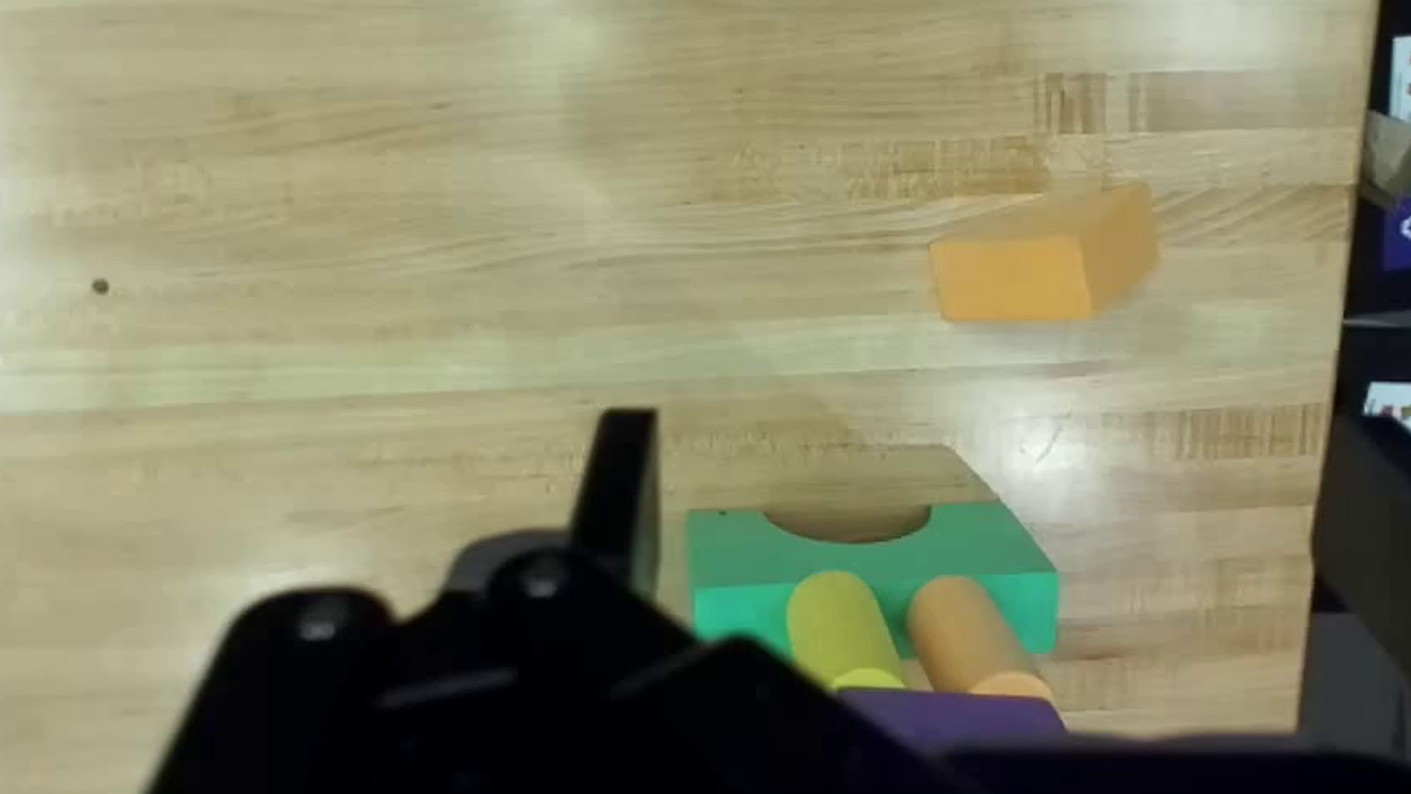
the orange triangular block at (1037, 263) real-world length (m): 0.100
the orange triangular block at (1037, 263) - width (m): 0.055
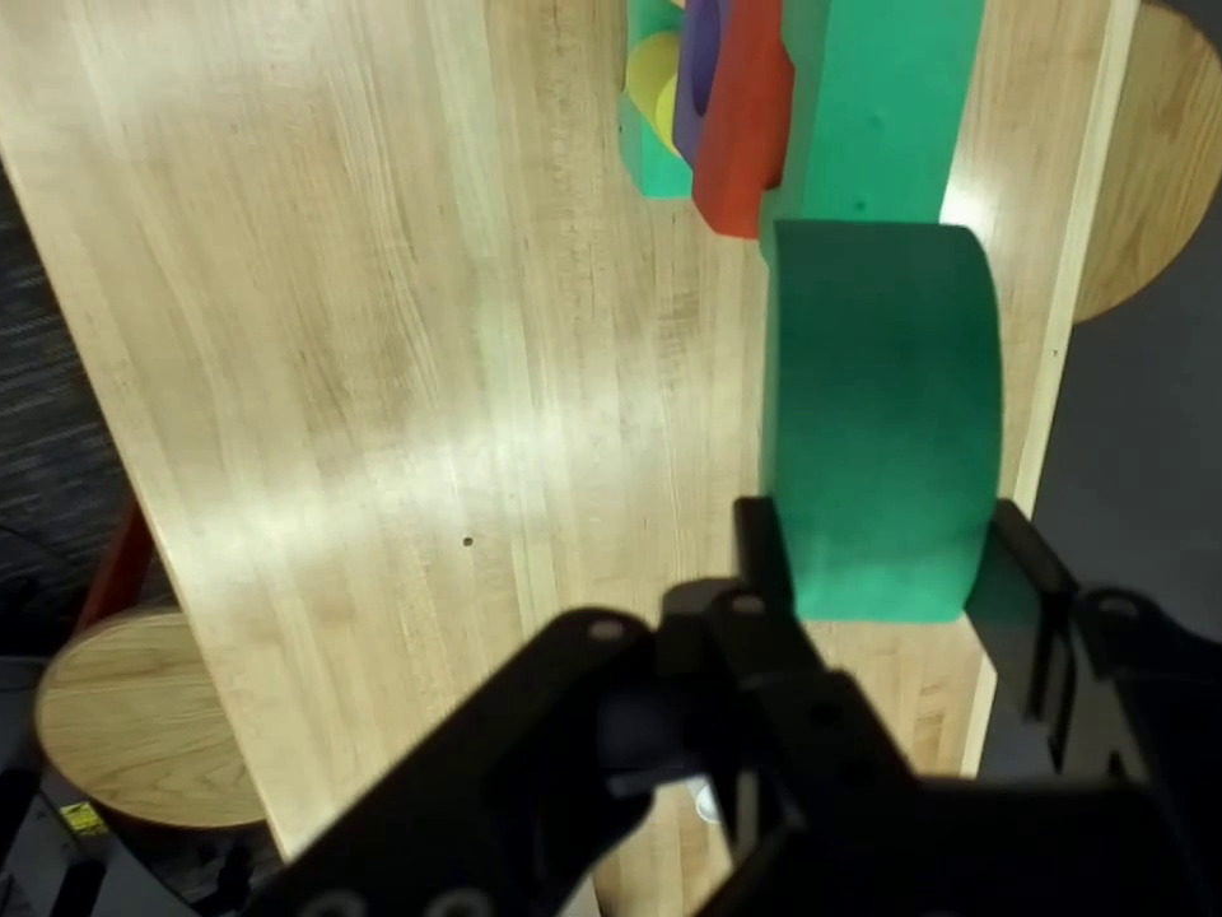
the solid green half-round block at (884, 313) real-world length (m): 0.074
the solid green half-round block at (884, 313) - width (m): 0.040
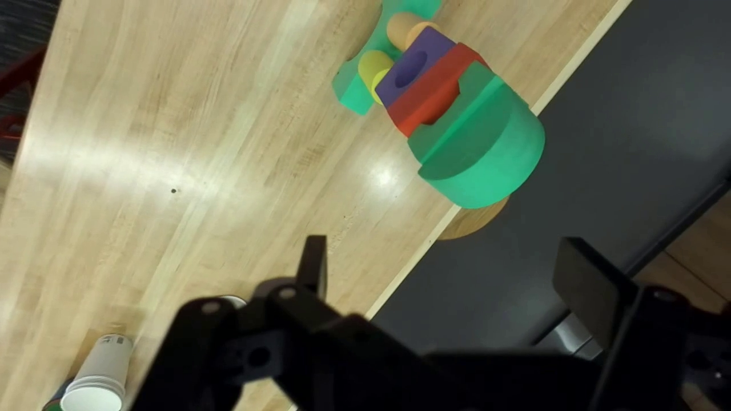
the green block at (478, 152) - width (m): 0.071
